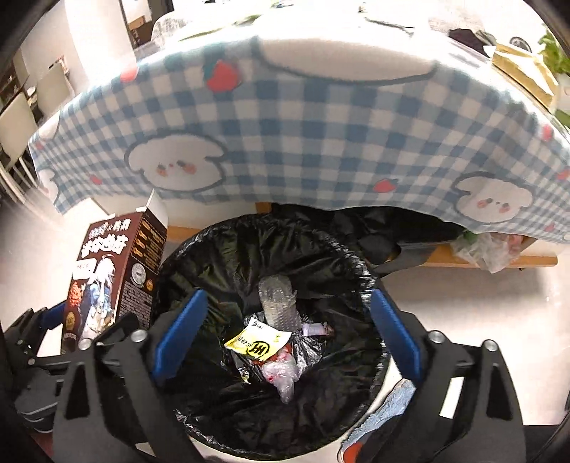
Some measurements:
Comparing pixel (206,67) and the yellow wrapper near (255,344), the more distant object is the yellow wrapper near (255,344).
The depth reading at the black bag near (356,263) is 225 mm.
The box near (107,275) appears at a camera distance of 129 mm.
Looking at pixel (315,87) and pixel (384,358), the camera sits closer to pixel (315,87).
